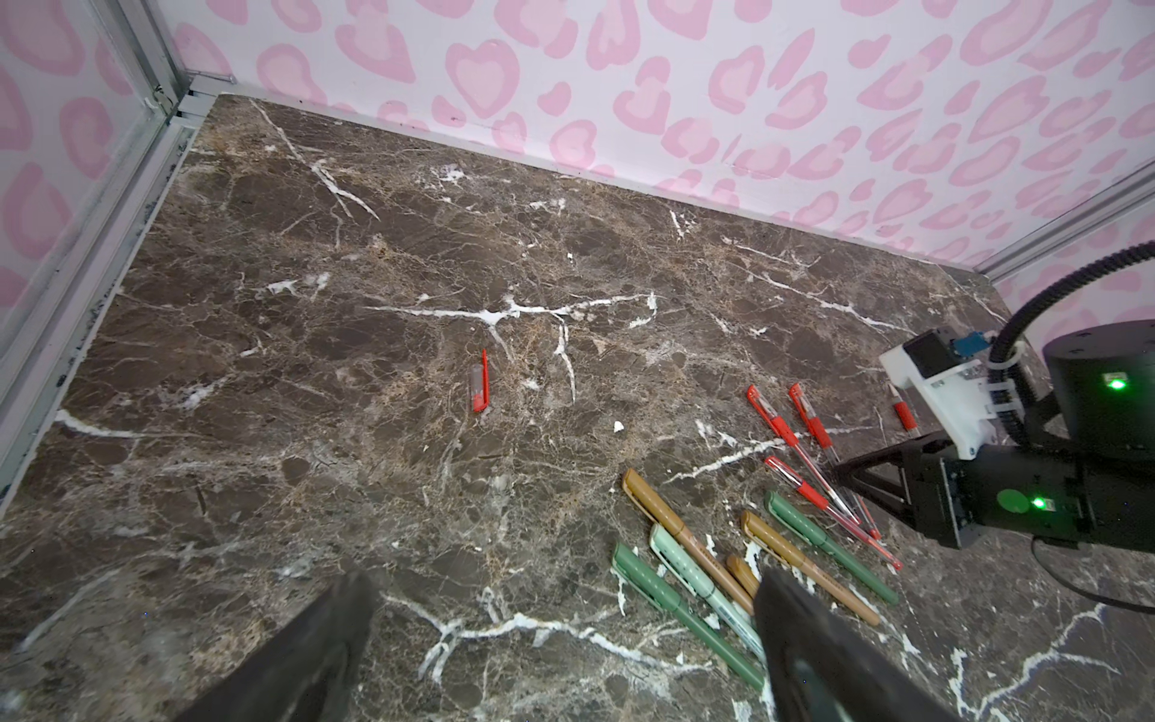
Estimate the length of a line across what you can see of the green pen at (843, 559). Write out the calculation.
Real size ≈ 14.5 cm
Opposite edges: (765, 497), (896, 601)
Apparent size = √((896 - 765)² + (601 - 497)²) = 167 px
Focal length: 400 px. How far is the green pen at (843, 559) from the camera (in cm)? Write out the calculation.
Depth = focal length × real size / apparent size = 400 × 14.5 / 167 = 34.7 cm
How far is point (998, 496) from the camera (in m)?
0.277
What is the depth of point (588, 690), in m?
0.260
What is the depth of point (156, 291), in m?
0.284
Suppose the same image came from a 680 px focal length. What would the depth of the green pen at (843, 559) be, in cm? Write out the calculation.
Depth = focal length × real size / apparent size = 680 × 14.5 / 167 = 59.0 cm
